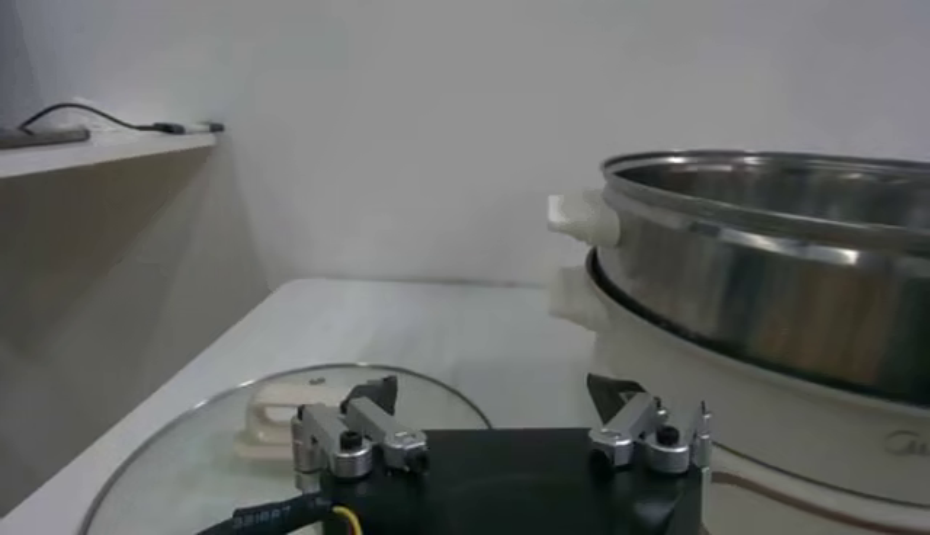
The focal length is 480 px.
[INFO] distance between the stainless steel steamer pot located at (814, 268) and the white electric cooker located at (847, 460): 95 millimetres
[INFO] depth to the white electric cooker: 219 millimetres
